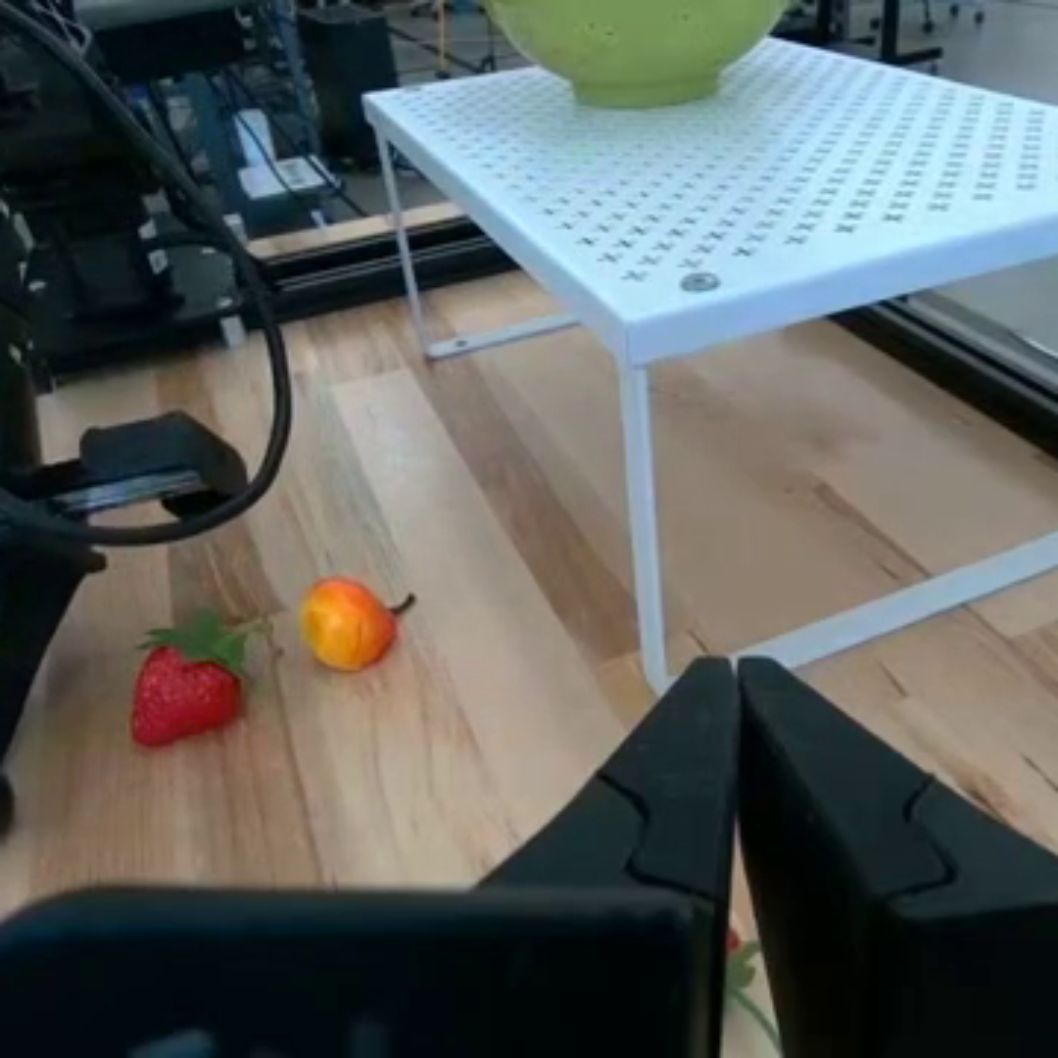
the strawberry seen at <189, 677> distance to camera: 30.3 centimeters
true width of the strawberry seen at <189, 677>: 3.1 centimeters
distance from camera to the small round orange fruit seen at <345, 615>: 32.6 centimeters
